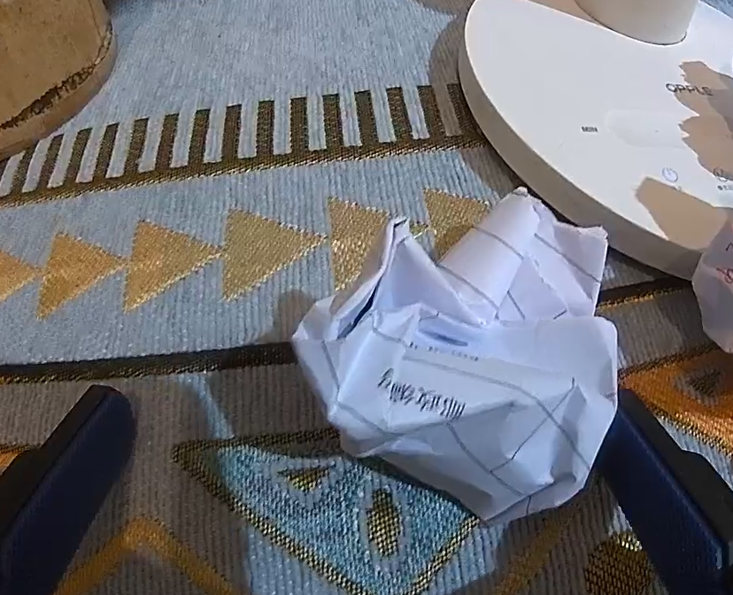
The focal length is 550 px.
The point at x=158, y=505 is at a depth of 0.104 m.
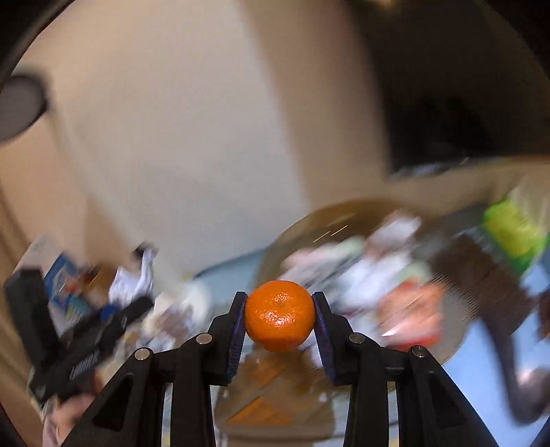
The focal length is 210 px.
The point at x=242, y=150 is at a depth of 0.301 m.
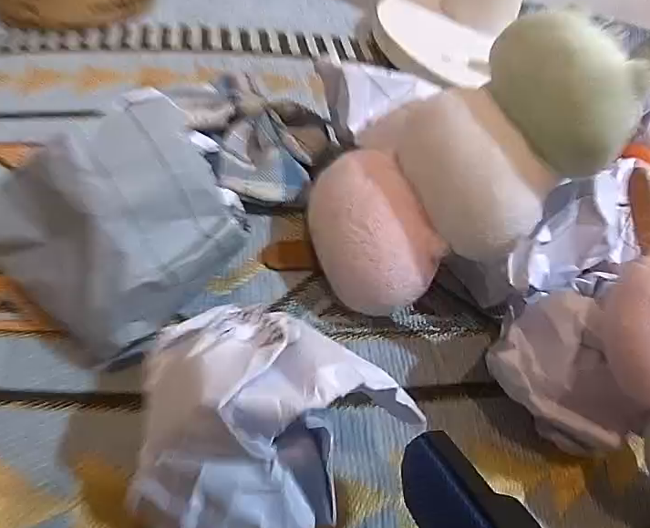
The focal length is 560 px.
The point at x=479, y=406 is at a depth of 0.168 m.
